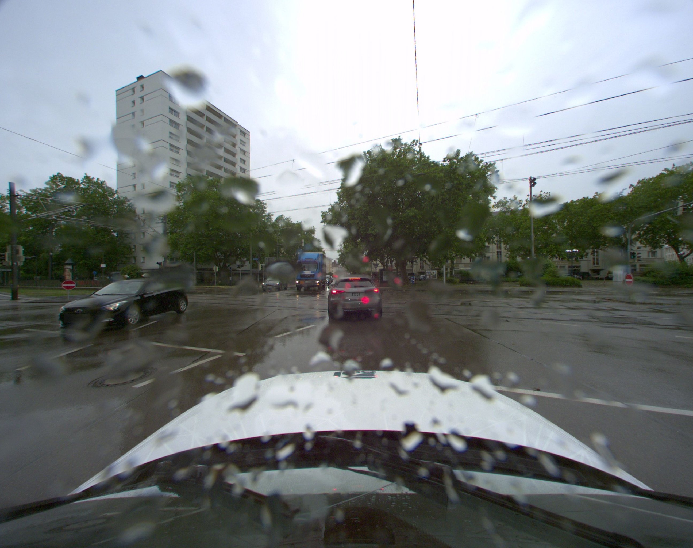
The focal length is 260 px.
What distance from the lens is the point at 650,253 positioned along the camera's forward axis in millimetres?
62628

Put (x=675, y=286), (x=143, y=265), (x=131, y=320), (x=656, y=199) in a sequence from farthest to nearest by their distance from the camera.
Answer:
(x=143, y=265) → (x=656, y=199) → (x=675, y=286) → (x=131, y=320)

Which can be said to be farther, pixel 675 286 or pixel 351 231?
pixel 351 231

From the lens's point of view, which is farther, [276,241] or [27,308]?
[276,241]

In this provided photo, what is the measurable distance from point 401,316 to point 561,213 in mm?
58083

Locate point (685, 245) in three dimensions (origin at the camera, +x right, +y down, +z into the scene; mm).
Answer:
(54698, -4390, 42445)

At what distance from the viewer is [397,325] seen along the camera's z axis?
24.3 ft

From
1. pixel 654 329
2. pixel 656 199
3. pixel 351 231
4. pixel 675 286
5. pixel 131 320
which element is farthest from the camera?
pixel 656 199

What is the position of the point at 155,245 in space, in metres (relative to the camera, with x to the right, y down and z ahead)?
(-38.96, -5.27, 51.50)

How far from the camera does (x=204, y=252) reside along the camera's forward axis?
45821 mm

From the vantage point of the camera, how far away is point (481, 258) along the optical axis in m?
65.5

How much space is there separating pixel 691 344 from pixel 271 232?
5627 cm

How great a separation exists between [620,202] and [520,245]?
1591cm

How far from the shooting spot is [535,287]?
2669cm

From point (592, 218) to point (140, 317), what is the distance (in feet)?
213

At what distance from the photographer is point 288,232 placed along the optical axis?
70327mm

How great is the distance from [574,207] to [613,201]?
5737 millimetres

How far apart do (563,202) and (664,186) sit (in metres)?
12.2

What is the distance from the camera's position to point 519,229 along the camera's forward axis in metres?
52.4

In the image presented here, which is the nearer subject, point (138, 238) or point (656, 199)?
point (656, 199)

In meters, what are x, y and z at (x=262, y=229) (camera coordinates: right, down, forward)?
(-19.40, -9.31, 56.85)

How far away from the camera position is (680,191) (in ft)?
131

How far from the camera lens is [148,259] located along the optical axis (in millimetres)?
57410
